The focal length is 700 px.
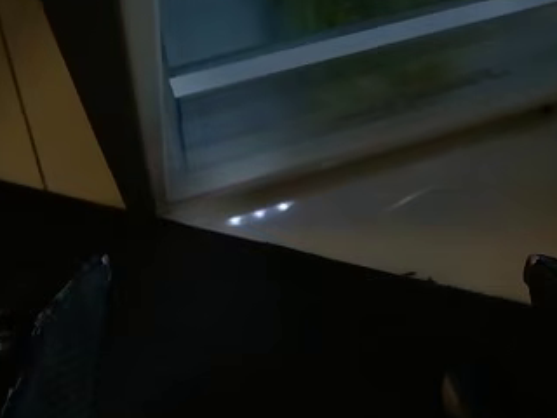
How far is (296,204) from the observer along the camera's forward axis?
710 millimetres

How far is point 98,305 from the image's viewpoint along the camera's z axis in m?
0.103

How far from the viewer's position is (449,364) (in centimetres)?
69.0

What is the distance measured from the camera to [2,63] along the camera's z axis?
699 millimetres

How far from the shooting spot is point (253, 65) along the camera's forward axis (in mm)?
407

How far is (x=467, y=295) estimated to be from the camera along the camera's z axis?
0.716 metres

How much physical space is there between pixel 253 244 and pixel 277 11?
0.256m

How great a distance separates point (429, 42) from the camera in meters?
0.449

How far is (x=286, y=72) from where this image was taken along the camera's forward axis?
417 mm

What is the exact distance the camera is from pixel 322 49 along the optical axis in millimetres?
414

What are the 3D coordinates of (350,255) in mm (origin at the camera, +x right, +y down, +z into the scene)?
(72, 46, 711)

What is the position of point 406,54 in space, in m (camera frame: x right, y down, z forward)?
(0.085, -0.104, 0.467)

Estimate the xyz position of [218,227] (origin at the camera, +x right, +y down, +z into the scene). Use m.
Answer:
(-0.060, 0.018, 0.689)
